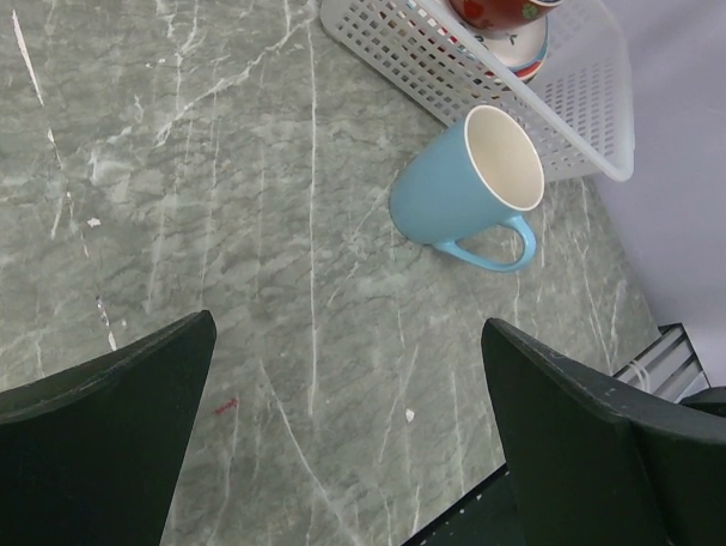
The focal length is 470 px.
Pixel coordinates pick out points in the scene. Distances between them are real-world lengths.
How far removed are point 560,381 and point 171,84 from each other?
321 mm

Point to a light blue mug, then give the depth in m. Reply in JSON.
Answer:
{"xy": [456, 190], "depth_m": 0.325}

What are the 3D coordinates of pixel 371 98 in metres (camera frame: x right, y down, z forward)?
(0.008, -0.159, 0.426)

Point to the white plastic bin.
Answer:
(569, 113)

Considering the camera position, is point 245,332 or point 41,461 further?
point 245,332

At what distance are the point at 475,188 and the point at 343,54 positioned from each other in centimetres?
20.2

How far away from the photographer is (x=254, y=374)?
0.956 feet

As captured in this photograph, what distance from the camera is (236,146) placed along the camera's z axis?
33.3cm

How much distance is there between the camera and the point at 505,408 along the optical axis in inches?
4.91

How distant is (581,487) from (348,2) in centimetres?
39.0

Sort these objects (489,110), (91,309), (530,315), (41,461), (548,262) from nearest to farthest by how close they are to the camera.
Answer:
(41,461) < (91,309) < (489,110) < (530,315) < (548,262)

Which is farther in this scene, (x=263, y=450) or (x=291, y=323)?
(x=291, y=323)

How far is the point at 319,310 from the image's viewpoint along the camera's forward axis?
33.1cm

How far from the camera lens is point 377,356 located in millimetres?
346

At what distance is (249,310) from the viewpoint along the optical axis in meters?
0.302

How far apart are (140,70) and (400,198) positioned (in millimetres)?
206

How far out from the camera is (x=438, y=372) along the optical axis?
373 millimetres

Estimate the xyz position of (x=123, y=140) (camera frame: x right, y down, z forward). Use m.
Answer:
(-0.149, -0.082, 0.290)

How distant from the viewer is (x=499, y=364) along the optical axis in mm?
130
